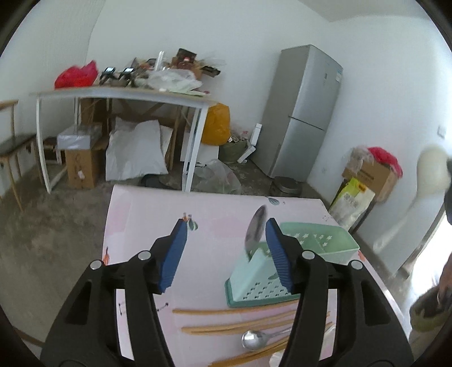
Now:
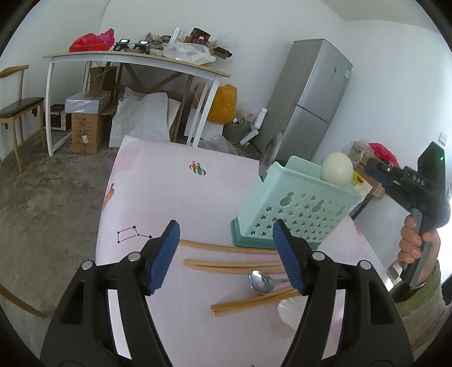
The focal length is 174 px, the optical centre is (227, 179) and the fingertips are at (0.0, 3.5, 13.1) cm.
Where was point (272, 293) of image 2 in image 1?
[264, 347]
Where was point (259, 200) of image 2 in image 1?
[247, 276]
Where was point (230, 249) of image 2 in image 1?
[224, 312]
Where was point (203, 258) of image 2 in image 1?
[199, 324]
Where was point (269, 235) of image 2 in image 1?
[261, 297]
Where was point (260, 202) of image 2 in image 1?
[248, 278]
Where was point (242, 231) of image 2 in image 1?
[234, 296]
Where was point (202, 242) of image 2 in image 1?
[198, 309]
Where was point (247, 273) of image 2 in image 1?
[241, 333]
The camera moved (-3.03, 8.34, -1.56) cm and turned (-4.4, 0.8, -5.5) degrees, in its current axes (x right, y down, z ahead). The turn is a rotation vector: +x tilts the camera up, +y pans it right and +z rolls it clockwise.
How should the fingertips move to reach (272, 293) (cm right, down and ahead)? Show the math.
Same point in image 1: (264, 347)
Lens distortion: too large to triangulate
Depth ≈ 19.5 cm
Right of the camera ≈ 6.1 cm
Down from the camera ≈ 15.5 cm
Offset = (right, down, depth) - fingertips = (6.1, 15.5, 19.5) - (0.0, 3.5, 13.1) = (6.1, 12.0, 6.4) cm
Is that point where the fingertips would close? no
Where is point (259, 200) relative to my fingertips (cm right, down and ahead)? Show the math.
Same point in image 1: (247, 276)
Lens distortion: too large to triangulate
Depth ≈ 21.5 cm
Right of the camera = (x - centre x) * depth / focal length = (259 - 227) * 21.5 / 174 = 4.0 cm
Down from the camera = (y - centre y) * depth / focal length = (200 - 179) * 21.5 / 174 = 2.6 cm
Offset = (right, down, depth) - fingertips = (4.0, 2.6, 21.5) - (0.0, 3.5, 13.1) = (4.0, -0.9, 8.4) cm
Is that point where the fingertips would close? no
